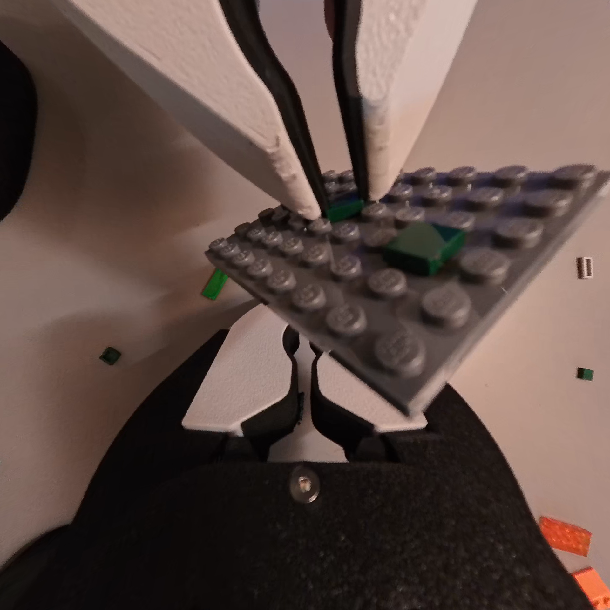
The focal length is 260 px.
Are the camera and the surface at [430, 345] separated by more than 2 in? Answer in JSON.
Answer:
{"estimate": false}
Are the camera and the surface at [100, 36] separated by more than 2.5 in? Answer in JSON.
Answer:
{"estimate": false}
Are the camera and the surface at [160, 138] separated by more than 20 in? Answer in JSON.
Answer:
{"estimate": false}
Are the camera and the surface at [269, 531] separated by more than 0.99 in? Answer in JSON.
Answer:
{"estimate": true}
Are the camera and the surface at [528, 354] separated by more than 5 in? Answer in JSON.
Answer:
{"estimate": true}
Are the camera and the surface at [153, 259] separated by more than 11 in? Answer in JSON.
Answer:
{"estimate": false}
